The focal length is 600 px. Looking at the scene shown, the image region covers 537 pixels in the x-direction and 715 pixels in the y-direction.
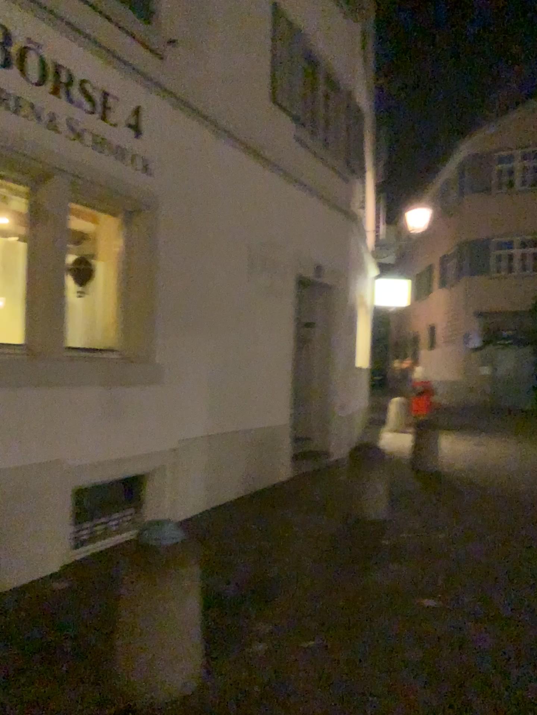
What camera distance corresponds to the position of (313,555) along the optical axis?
440 centimetres

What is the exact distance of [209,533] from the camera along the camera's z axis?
4.84 metres

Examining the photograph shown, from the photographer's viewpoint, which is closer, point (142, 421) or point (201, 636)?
point (201, 636)

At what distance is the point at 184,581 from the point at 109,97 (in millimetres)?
3358

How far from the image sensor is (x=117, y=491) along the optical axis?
4.61 m

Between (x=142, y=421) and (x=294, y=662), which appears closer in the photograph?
(x=294, y=662)

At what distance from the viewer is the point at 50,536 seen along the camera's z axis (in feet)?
12.7

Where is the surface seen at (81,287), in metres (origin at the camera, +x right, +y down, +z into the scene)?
(-1.42, -0.47, 4.56)

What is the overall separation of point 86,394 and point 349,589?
85.7 inches

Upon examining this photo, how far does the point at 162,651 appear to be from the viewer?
2537mm

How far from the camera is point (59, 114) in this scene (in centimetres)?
390

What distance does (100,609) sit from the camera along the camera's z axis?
3.38m

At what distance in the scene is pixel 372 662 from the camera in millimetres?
2947

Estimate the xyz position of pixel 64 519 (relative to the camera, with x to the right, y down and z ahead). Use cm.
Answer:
(-136, 114, 401)

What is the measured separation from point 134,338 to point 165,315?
32 cm

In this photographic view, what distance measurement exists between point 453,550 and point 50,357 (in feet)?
11.0

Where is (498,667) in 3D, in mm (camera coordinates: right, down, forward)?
(1142, 1577, 2973)

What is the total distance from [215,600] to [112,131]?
3265 mm

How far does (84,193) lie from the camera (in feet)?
13.8

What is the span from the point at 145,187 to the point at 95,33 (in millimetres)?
1079
